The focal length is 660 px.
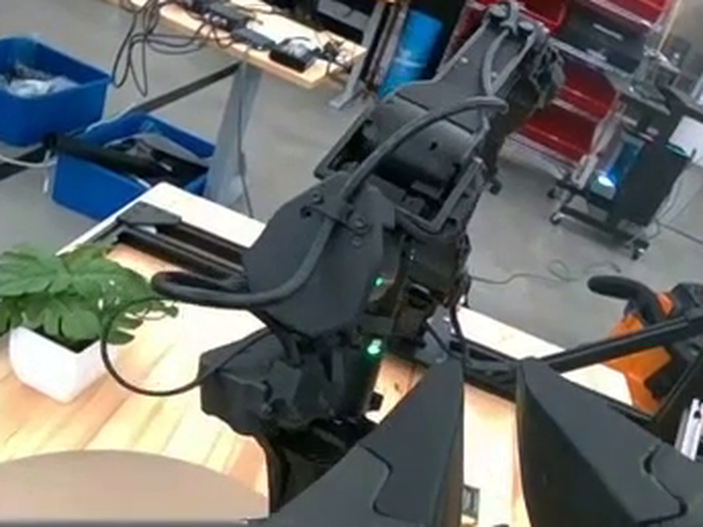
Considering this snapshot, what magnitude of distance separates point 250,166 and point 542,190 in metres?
2.125

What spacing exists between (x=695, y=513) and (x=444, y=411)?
0.034 metres

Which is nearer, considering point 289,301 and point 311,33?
point 289,301

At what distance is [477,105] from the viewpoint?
392 millimetres

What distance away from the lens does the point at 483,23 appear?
0.515 m

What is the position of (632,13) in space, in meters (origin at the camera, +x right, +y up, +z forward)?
(1.745, 1.559, 3.960)

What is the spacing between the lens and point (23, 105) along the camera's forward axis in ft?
8.386

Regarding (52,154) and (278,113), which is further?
(278,113)

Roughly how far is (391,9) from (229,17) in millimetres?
2507

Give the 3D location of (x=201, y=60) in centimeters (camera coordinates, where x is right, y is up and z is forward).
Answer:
(-89.2, 122.6, 416.5)

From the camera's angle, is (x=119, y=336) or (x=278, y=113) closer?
(x=119, y=336)

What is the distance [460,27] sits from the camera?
4.276 m

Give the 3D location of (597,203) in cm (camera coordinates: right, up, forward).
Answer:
(154.9, 38.0, 402.2)

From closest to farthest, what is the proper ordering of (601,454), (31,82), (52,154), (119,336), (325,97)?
(601,454) < (119,336) < (52,154) < (31,82) < (325,97)

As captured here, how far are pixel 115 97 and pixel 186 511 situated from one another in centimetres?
314.4

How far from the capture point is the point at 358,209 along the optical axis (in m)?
0.317

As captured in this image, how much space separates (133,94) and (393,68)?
178.4 centimetres

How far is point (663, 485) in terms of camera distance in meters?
0.062

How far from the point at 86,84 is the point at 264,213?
85.8 cm

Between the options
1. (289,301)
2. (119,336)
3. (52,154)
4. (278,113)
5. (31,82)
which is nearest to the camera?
(289,301)

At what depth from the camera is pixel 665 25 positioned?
12.985ft

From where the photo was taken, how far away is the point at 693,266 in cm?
409.2

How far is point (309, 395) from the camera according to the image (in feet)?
1.161
